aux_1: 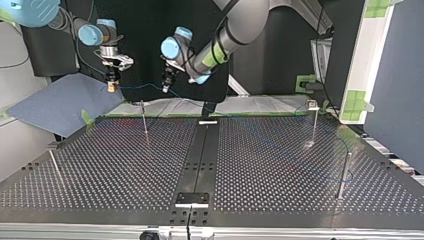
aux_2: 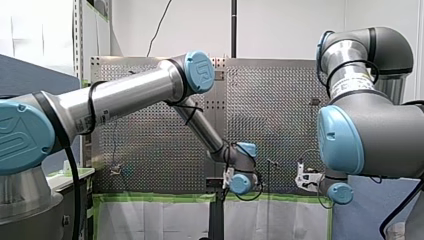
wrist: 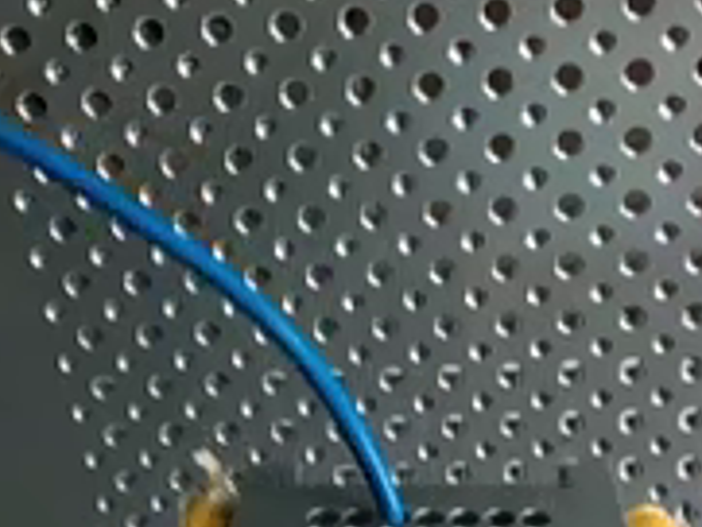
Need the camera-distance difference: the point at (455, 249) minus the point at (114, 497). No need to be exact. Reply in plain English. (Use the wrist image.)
Close to -6 cm.
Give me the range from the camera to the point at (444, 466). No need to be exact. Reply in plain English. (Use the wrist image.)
I'd estimate 41 cm.
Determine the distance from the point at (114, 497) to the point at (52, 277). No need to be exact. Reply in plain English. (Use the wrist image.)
approx 9 cm
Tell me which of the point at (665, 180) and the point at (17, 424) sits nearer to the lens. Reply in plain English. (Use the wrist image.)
It's the point at (665, 180).
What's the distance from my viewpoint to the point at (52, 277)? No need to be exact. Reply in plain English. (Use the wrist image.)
The camera is 39 cm from the point at (52, 277).
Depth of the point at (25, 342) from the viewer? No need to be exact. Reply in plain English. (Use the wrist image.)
Close to 40 cm.
